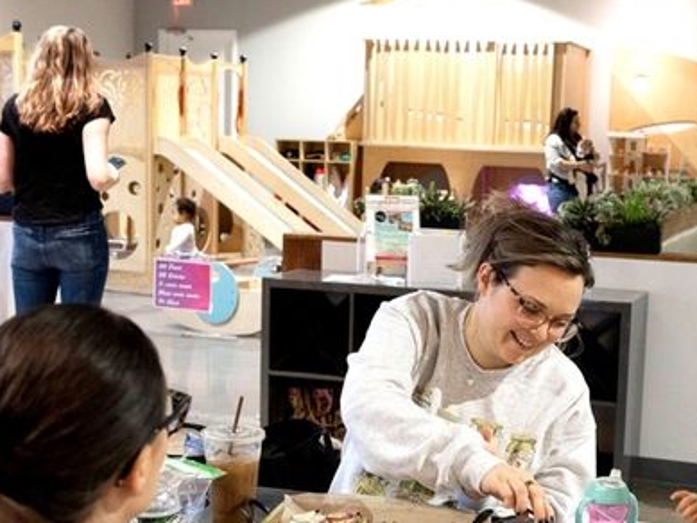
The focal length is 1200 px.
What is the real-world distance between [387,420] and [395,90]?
9.76 metres

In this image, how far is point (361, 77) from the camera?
12.3 metres

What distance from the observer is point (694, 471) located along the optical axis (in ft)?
15.9

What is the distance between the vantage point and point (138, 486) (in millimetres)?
1166

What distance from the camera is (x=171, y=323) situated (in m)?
7.59

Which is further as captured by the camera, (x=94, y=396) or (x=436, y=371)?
(x=436, y=371)

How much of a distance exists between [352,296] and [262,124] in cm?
839

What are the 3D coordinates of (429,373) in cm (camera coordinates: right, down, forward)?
(16, 22, 230)

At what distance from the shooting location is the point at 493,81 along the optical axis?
1125 centimetres

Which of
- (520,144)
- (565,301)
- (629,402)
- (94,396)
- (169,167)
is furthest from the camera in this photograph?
(520,144)

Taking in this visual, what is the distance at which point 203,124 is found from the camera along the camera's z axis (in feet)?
30.5

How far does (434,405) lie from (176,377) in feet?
13.8

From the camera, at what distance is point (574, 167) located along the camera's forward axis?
846 cm

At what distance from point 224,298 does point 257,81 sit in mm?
5978

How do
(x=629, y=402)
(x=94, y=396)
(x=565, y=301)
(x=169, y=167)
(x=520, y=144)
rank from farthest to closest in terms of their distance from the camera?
(x=520, y=144), (x=169, y=167), (x=629, y=402), (x=565, y=301), (x=94, y=396)

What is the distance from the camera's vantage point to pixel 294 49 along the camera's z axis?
41.2 ft

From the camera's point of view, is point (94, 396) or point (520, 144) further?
point (520, 144)

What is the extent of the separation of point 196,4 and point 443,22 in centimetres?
273

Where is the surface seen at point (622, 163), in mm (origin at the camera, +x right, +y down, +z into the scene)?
(2615, -933, 11348)

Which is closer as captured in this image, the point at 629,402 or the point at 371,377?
the point at 371,377

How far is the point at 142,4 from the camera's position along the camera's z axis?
13.2 meters

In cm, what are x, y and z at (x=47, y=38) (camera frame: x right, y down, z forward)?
(-109, -81, 447)

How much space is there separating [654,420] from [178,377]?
2584 mm
